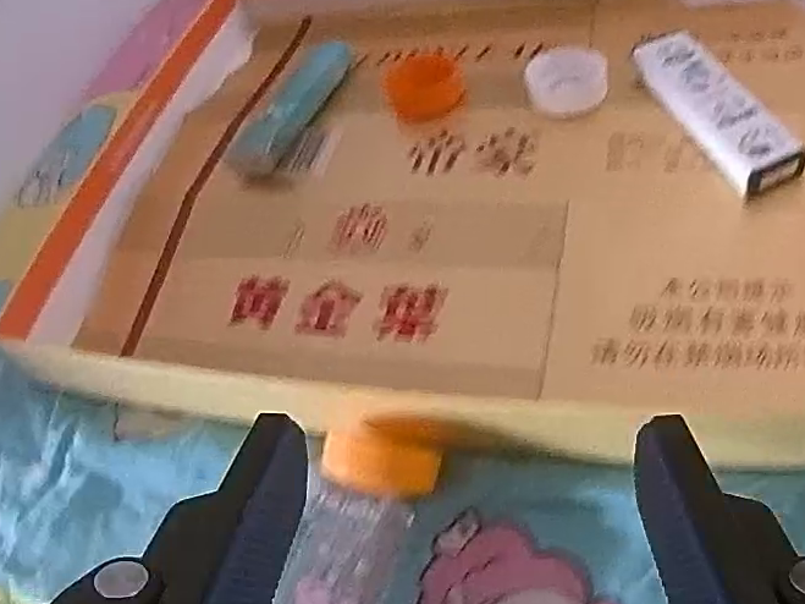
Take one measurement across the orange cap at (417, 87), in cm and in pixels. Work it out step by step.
Physical size ≈ 3.4 cm
Edges: (382, 93), (464, 80)
Size in pixels = √((464 − 382)² + (93 − 80)²) = 83 px
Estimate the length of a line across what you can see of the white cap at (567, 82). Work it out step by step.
Physical size ≈ 3.2 cm
Edges: (523, 82), (608, 82)
Size in pixels = 608 − 523 = 85 px
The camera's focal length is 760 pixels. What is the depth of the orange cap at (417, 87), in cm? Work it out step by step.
Distance from the camera = focal length × physical size ÷ size in pixels = 760 × 3.4 ÷ 83 = 31.1 cm
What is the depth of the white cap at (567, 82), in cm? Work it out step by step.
Distance from the camera = focal length × physical size ÷ size in pixels = 760 × 3.2 ÷ 85 = 28.6 cm
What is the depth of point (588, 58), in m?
0.282
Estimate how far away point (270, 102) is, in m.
0.305
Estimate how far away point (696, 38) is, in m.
0.303
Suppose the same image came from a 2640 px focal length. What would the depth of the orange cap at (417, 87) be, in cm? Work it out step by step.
Distance from the camera = focal length × physical size ÷ size in pixels = 2640 × 3.4 ÷ 83 = 108.1 cm
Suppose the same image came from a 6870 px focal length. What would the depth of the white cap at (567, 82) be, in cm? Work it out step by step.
Distance from the camera = focal length × physical size ÷ size in pixels = 6870 × 3.2 ÷ 85 = 258.6 cm
